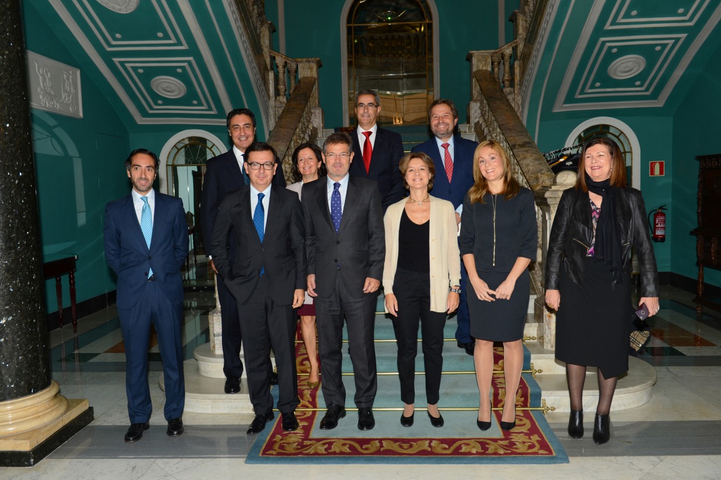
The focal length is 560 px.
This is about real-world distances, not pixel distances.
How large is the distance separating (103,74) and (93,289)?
2782mm

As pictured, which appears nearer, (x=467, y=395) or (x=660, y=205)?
(x=467, y=395)

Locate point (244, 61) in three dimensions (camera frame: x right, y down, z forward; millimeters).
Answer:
(-1487, -2285, 7180)

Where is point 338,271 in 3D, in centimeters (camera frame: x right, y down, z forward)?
(-13, 18, 324)

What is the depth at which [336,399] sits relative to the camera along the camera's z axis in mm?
3469

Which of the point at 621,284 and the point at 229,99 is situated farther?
the point at 229,99

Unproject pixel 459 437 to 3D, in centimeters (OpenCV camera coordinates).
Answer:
(59, 117, 333)

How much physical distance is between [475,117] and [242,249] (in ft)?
15.4

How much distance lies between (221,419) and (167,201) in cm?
151

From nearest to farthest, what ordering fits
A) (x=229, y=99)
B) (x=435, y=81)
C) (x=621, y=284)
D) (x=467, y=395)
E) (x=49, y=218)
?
(x=621, y=284)
(x=467, y=395)
(x=49, y=218)
(x=229, y=99)
(x=435, y=81)

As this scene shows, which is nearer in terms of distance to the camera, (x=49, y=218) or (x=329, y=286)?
(x=329, y=286)

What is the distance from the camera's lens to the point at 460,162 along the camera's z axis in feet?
12.7

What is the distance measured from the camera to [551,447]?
319 cm

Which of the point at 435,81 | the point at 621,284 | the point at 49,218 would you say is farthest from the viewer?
the point at 435,81

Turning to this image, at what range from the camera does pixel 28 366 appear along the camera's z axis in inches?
132

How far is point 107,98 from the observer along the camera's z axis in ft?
25.3

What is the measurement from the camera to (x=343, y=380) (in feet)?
13.1

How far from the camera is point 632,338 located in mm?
3387

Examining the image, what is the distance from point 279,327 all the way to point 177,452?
941 mm

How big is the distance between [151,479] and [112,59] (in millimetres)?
5621

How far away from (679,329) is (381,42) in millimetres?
6723

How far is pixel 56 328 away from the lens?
21.2 ft

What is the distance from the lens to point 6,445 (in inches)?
126
